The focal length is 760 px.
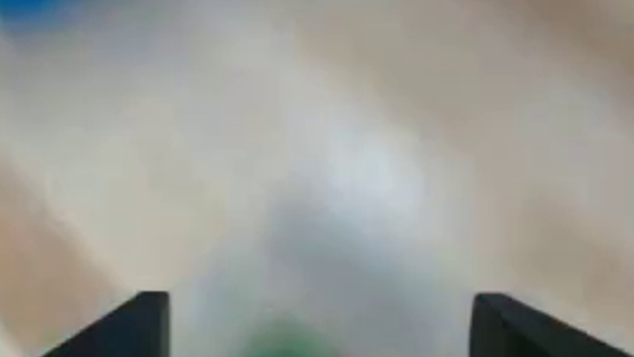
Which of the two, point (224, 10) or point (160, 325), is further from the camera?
point (224, 10)

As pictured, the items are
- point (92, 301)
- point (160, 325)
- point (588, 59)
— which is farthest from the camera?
point (588, 59)

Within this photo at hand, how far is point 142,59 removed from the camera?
0.987 feet

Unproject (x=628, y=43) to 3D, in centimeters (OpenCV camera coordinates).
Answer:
(11.9, -5.2, 30.6)

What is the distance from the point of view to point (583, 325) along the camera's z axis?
0.882ft

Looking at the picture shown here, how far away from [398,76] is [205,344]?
0.410 ft

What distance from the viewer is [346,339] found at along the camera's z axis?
266 millimetres

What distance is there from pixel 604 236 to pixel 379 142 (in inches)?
3.40

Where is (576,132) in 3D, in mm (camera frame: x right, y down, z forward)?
(96, -17, 293)

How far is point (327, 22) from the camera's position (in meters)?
0.31

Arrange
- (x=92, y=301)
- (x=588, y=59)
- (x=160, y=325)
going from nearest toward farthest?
(x=160, y=325)
(x=92, y=301)
(x=588, y=59)

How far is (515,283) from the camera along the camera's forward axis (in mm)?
273

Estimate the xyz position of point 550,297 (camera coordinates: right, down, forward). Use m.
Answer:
(0.080, 0.041, 0.272)

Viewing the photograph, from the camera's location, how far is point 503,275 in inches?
10.79

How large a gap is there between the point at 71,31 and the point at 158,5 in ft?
0.12

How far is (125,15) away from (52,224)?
0.299 ft

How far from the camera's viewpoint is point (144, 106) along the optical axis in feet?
0.96

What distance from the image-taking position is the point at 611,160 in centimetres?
28.9

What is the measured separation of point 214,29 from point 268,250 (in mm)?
94

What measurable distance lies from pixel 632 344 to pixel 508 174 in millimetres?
71

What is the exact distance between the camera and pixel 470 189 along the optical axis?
0.28m

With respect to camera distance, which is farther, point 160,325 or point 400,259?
point 400,259

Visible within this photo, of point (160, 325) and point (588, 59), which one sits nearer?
point (160, 325)
